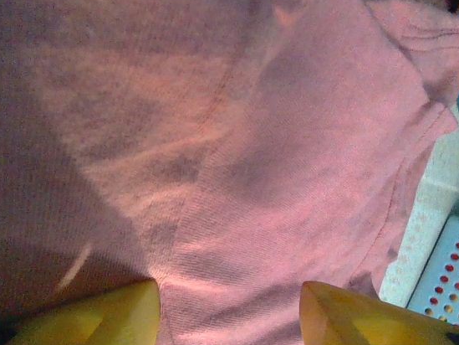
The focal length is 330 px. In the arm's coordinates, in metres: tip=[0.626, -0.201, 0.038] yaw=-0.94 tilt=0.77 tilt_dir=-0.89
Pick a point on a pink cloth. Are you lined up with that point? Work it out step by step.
Pink cloth: at (232, 187)
Going straight down, the gripper lands at: (197, 274)
Offset right in the picture ≈ 0.015 m
Offset up in the picture ≈ 0.025 m
Picture right, in the arm's axes = (cos(yaw), sin(yaw)) = (cos(-0.94), sin(-0.94)) = (0.590, -0.808)
Picture up, in the arm's axes = (-sin(yaw), cos(yaw)) = (0.808, 0.590)
Move = offset right × picture right + offset up × picture up = 0.015 × (0.590, -0.808) + 0.025 × (0.808, 0.590) = (0.029, 0.003) m
Target = tip + move = (0.626, -0.201) + (0.029, 0.003) = (0.655, -0.198) m
Distance to move = √(0.029² + 0.003²) = 0.029 m
Lined up (within 0.02 m)? 0.029 ≥ 0.02, so no
